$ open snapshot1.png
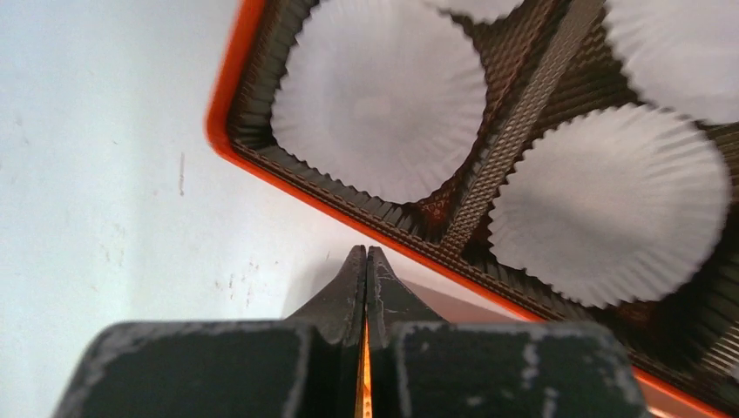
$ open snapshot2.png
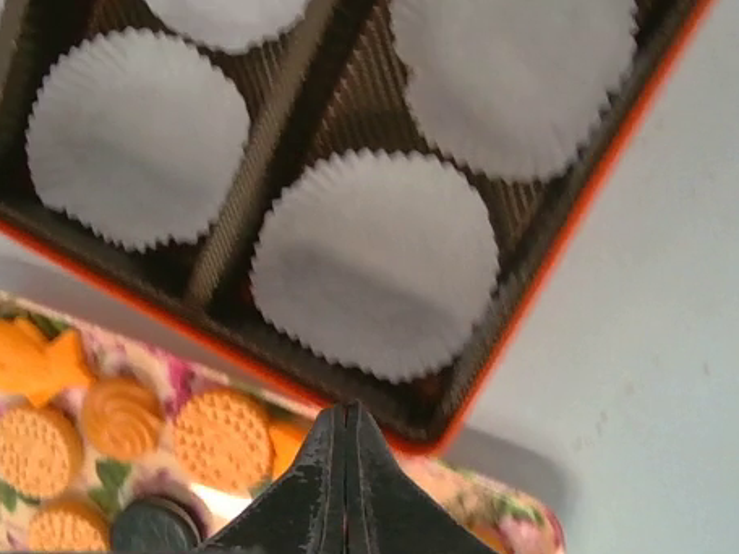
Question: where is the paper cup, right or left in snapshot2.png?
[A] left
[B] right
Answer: A

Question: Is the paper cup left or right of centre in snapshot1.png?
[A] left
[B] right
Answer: B

